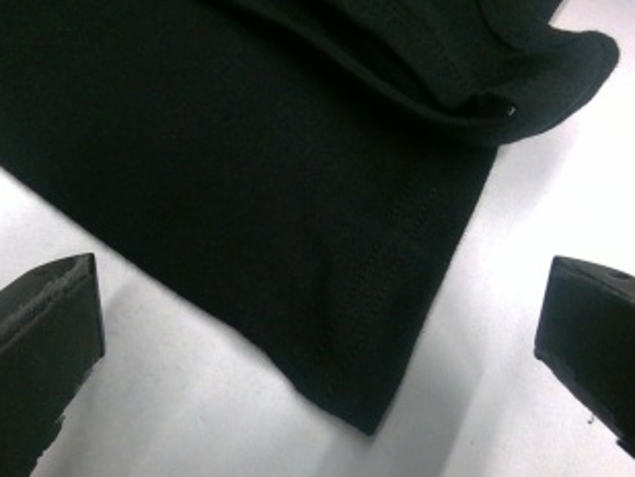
Please tell me the depth of the shirt at (x=362, y=395) as seen from the camera. [mm] A rough figure will do.
104 mm

What's the depth of point (x=175, y=258) in this frame in mm? A rough figure will do.
106 mm

What depth does the camera see point (x=551, y=416) at in mm? A rough figure will do.
116 mm

